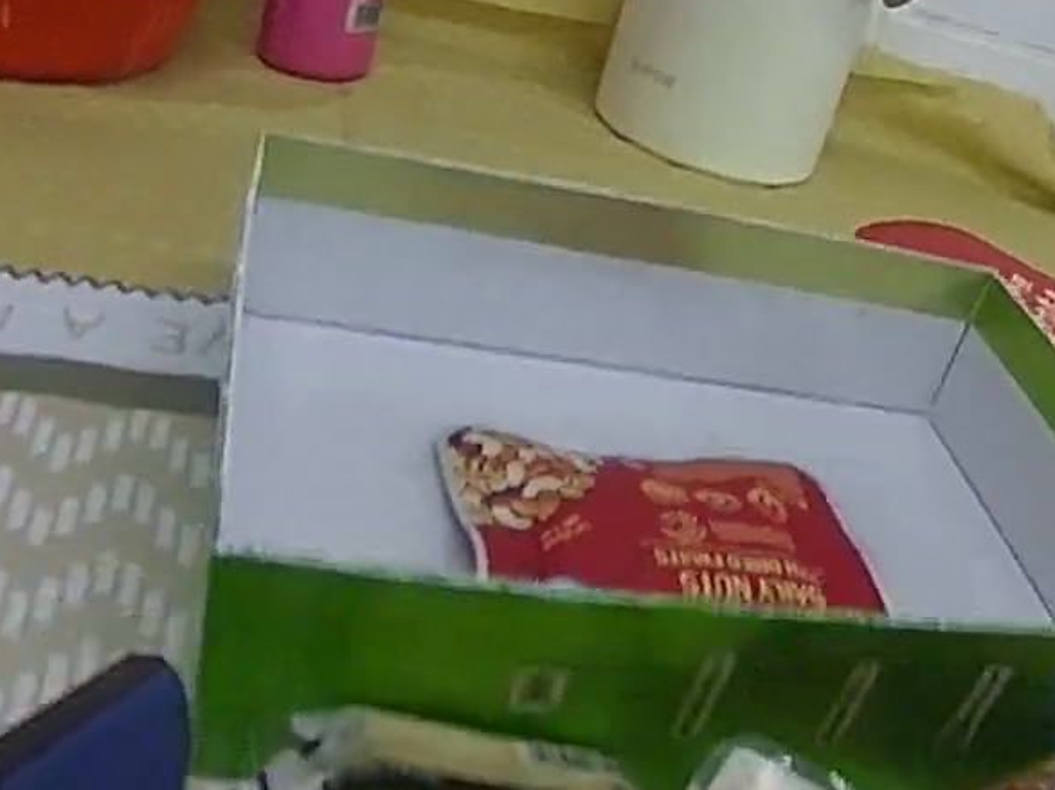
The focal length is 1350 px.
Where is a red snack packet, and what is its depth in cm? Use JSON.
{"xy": [631, 526], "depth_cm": 39.0}
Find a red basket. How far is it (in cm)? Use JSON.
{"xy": [110, 13], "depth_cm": 55.7}
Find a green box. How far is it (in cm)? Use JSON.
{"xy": [411, 297], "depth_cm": 46.1}
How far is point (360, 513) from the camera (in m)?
0.381
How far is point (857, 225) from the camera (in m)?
0.718
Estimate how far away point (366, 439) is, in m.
0.415
